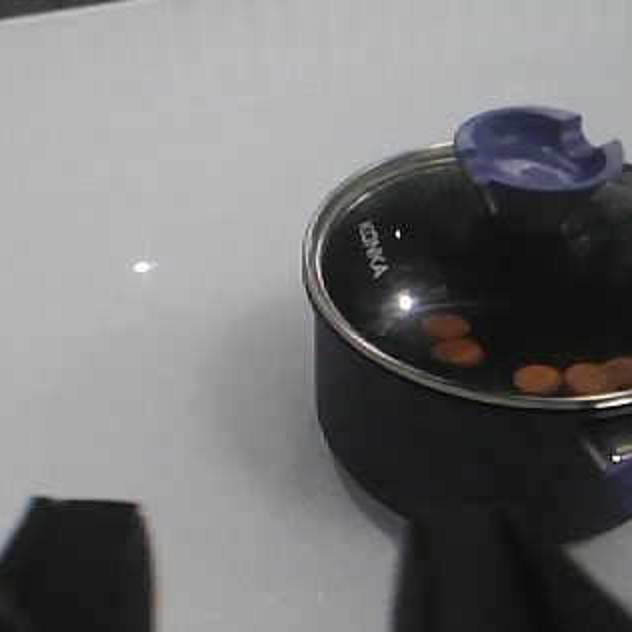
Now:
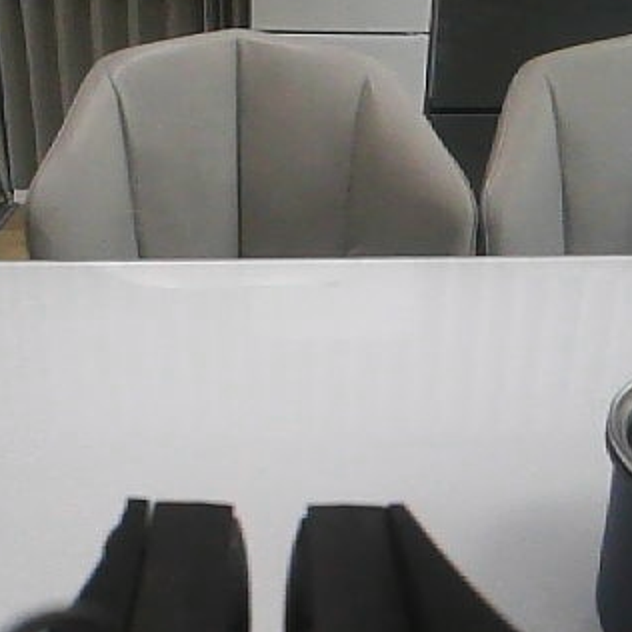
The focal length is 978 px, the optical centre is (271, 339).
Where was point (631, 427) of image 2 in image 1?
[326, 253]
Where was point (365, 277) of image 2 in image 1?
[78, 39]
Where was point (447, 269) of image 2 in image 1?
[164, 13]
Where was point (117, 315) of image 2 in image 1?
out of view
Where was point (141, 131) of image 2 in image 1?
out of view
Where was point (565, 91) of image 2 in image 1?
out of view
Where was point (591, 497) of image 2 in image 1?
hidden
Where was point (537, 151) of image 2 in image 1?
out of view
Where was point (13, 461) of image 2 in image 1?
out of view
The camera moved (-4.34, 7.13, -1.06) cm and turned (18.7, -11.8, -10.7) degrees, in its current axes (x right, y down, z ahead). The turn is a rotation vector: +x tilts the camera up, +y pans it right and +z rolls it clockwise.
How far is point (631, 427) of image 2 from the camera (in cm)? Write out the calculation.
Match in image 1: (326, 253)
Lens distortion: small
With the camera's turn undone = (326, 253) rotated by (-18.7, 11.8, 10.7) degrees = (523, 612)
Shift in y = 612 - 427 = 185 px
Pixels from centre = 612 - 339 = 273 px
Depth = (focal length * move down - pixels from centre * move ahead) / shift = (978 * 7.13 - 273 * (-1.06)) / 185 = (6973.14 - (-289.38)) / 185 = 7262.52 / 185 = 39.3 cm
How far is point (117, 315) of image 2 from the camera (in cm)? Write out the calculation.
Match in image 1: out of view, so can't triangulate
Estimated depth ≈ 74.6 cm
